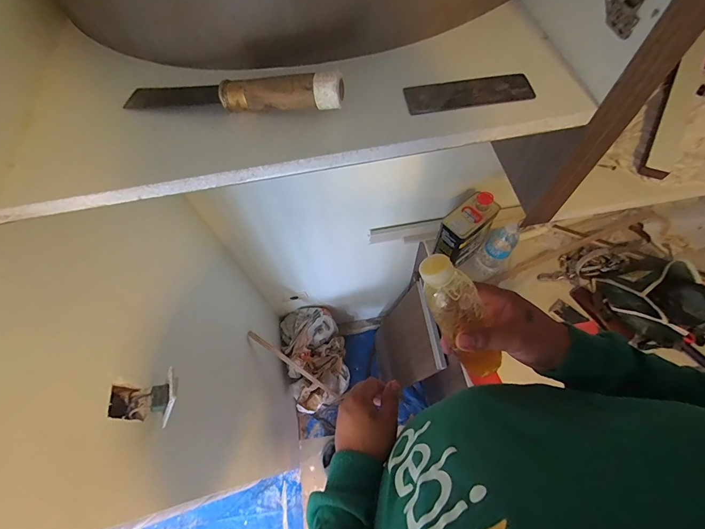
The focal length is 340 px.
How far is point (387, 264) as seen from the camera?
1.427 metres

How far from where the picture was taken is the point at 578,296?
1.074 m

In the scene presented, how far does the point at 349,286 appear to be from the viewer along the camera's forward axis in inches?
62.93

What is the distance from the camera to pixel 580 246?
1.145m

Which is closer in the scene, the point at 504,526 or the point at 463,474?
the point at 504,526

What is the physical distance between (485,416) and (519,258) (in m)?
1.059

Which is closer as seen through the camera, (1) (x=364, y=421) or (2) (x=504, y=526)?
(2) (x=504, y=526)

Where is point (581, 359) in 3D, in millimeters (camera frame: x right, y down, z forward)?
(242, 100, 361)

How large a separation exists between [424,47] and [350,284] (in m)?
1.222

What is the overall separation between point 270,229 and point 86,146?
0.747m

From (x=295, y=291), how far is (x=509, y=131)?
1285 millimetres

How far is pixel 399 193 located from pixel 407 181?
0.053 m

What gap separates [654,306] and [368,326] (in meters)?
1.310

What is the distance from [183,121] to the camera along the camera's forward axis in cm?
36.9

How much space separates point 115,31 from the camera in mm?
405

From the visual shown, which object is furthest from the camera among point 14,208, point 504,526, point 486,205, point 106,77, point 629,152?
point 486,205

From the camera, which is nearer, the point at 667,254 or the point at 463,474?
the point at 463,474

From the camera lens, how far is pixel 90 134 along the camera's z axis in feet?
1.225

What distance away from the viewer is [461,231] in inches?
37.41

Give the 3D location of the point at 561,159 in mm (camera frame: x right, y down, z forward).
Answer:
(261, -131, 424)

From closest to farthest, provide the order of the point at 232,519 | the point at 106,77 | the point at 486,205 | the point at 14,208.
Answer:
the point at 14,208 < the point at 106,77 < the point at 486,205 < the point at 232,519

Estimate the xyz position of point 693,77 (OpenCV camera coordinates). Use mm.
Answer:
(555, -305, 556)

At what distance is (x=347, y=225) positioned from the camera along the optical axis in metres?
1.170
